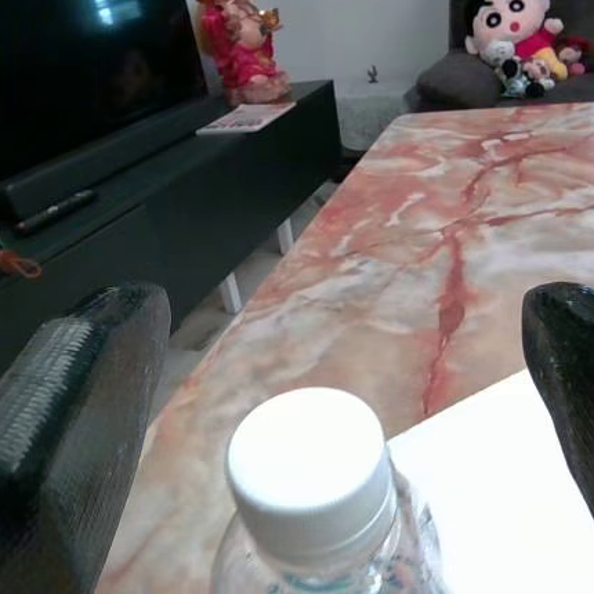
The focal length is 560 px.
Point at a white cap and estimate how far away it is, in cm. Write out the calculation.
Location: (308, 462)
Opposite edges: (289, 392), (333, 563)
Apparent size = √((333 - 289)² + (563 - 392)²) = 177 px
Real size ≈ 3.0 cm
Depth = focal length × real size / apparent size = 560 × 3.0 / 177 = 9.5 cm
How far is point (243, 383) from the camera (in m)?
0.336
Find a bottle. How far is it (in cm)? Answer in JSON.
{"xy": [330, 521], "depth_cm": 8.9}
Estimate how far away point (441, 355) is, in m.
0.324
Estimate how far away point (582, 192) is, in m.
0.484
